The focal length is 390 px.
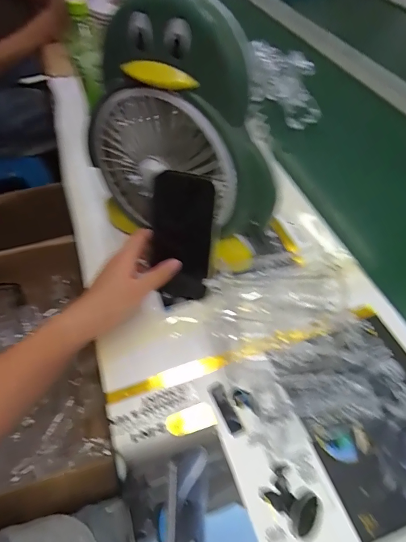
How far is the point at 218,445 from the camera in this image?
1.217 feet

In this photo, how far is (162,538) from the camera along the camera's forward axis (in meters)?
0.33

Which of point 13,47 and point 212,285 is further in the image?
point 13,47

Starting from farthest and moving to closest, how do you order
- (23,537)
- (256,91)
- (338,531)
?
1. (256,91)
2. (23,537)
3. (338,531)

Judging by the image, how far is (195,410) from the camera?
15.49 inches

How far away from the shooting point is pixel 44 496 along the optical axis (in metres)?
0.47

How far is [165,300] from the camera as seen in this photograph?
478 mm

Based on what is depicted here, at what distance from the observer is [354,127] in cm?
80.1

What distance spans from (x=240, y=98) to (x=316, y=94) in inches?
18.71

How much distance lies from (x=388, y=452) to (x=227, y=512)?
0.503 feet

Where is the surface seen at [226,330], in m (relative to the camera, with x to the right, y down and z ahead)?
(0.026, 0.065, 0.436)

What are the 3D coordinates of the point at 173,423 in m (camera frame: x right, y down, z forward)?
(-0.029, 0.148, 0.385)

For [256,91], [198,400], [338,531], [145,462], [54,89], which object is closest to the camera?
[338,531]

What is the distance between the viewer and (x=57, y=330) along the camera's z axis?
1.320 ft

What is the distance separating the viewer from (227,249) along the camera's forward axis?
479 millimetres

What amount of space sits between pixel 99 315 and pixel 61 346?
1.92 inches

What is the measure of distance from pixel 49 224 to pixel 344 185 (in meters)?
0.96

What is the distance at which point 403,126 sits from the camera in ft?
2.57

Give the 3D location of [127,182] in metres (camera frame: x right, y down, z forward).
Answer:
(-0.092, -0.109, 0.468)

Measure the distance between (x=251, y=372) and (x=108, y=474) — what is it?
0.758ft

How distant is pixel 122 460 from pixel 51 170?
113.2 centimetres

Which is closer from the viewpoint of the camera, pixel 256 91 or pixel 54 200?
pixel 256 91

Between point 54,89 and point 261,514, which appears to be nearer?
point 261,514
